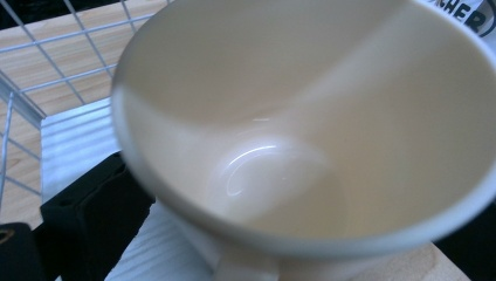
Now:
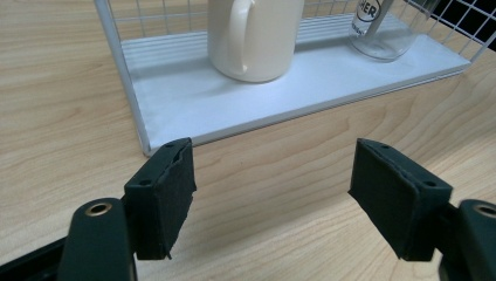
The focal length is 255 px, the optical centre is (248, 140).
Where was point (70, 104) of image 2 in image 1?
out of view
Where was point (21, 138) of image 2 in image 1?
out of view
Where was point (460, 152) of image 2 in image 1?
out of view
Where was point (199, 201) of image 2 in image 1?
out of view
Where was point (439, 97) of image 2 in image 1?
out of view
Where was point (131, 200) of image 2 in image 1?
on the gripper
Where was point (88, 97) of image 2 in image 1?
out of view
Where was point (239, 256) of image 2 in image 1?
out of view
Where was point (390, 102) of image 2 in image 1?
out of view
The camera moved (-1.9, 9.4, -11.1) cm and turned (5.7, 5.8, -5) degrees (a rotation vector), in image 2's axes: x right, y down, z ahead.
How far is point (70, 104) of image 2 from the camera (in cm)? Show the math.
In image 1: out of view, so can't triangulate
Estimated depth ~ 22.0 cm
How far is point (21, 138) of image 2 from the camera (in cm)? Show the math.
In image 1: out of view, so can't triangulate
Estimated depth ~ 19.3 cm
